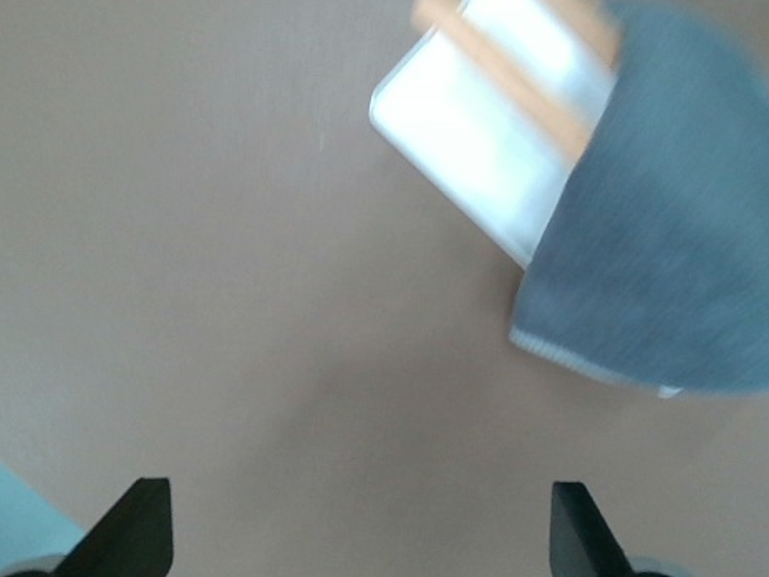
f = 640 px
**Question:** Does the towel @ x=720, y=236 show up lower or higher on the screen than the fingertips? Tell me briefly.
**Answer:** In the photo, the towel @ x=720, y=236 appears higher than the fingertips.

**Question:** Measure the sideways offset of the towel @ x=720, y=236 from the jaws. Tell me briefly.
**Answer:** Roughly 121 mm to the right for the towel.

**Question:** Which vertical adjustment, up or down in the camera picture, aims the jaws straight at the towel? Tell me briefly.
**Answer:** Direction: up.

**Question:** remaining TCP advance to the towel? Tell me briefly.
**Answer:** It's 68 mm.

